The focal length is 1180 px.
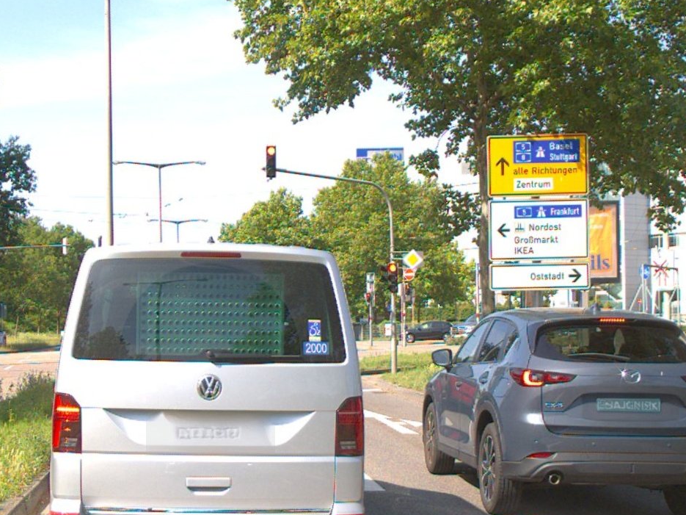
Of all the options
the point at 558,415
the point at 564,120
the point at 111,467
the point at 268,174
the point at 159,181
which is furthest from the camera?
the point at 159,181

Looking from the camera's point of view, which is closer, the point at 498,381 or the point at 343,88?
the point at 498,381

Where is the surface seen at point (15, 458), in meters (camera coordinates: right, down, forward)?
(-2.90, 1.70, 10.25)

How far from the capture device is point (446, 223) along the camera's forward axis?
27.7m

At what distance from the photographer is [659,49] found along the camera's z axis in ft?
84.7

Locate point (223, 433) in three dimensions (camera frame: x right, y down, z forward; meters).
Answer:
(-0.66, 0.93, 6.48)

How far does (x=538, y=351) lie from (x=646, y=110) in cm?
1542

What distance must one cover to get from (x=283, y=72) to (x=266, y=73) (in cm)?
183

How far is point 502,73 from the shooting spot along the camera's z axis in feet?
90.5

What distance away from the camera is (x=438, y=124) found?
92.5 ft

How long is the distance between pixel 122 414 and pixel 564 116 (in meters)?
22.7

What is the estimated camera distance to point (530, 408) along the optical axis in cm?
917

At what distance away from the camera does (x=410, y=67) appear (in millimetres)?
26725

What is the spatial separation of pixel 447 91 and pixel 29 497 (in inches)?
766

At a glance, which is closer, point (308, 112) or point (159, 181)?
point (308, 112)

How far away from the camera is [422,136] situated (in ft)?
92.4

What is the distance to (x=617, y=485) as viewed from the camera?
934 centimetres

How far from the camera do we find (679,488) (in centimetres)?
975

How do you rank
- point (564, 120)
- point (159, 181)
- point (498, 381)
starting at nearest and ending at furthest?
point (498, 381), point (564, 120), point (159, 181)

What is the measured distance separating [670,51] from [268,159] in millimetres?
11431

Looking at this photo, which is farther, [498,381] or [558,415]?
[498,381]

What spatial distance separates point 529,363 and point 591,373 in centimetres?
55

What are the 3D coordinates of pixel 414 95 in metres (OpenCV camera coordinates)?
(1.49, -3.23, 25.29)
